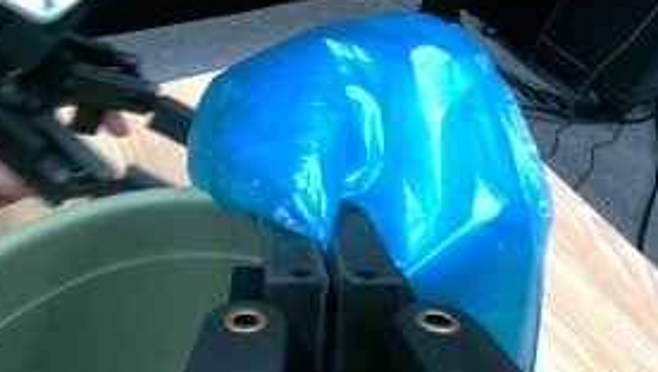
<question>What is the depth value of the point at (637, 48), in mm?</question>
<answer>~1454 mm</answer>
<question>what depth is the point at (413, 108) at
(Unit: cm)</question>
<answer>~12.4 cm</answer>
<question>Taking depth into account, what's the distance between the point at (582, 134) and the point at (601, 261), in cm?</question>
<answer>~125.7 cm</answer>
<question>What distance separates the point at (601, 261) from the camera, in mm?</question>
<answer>~461 mm</answer>
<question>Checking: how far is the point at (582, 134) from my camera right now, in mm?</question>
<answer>~1599 mm</answer>
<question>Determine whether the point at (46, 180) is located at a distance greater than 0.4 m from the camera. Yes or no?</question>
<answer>no</answer>
